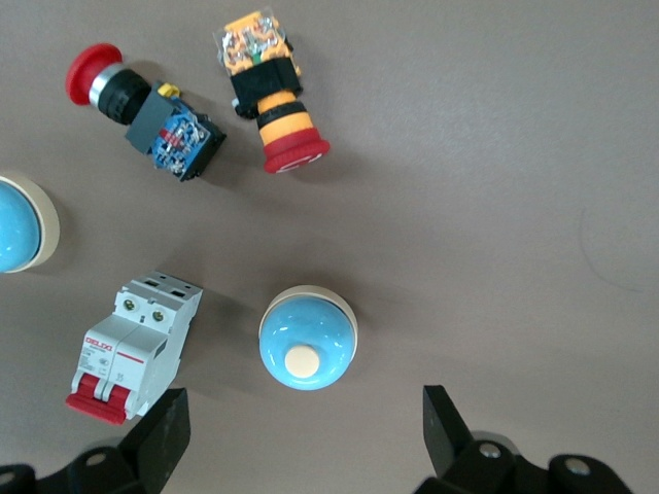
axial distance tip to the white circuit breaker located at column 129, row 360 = 4.5 centimetres
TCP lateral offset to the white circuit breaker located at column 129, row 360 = 9.5 centimetres to the left
